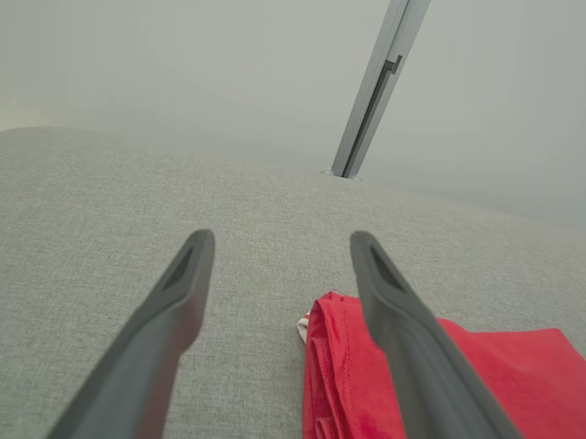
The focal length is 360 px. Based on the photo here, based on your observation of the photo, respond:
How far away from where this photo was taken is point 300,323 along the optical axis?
0.247m

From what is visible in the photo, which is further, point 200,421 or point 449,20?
point 449,20

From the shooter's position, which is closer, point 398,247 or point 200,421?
point 200,421

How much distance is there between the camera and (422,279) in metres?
0.321

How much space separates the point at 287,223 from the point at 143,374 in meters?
0.287

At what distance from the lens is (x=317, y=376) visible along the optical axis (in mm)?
198

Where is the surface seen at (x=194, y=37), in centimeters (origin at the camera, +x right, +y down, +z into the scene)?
(-17.9, -33.1, 63.6)

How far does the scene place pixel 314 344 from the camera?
20.9cm

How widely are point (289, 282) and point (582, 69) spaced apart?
777 mm

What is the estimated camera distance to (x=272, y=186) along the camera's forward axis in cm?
41.3

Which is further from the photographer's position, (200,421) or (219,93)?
(219,93)

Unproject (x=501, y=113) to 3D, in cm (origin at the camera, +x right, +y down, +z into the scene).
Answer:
(43.4, -22.1, 72.8)

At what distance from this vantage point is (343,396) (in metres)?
0.183

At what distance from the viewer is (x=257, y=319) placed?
24.7 cm

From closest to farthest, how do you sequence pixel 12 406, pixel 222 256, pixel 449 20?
pixel 12 406
pixel 222 256
pixel 449 20

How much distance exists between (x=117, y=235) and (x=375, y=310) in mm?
258

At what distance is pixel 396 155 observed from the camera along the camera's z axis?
0.787 metres

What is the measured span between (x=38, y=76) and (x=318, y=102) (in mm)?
545

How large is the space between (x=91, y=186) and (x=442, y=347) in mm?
349

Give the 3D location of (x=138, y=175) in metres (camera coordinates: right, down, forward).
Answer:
(-0.161, -0.045, 0.368)

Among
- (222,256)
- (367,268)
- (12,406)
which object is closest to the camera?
(367,268)

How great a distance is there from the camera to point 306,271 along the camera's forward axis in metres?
0.295

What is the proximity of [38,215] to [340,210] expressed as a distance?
0.282m
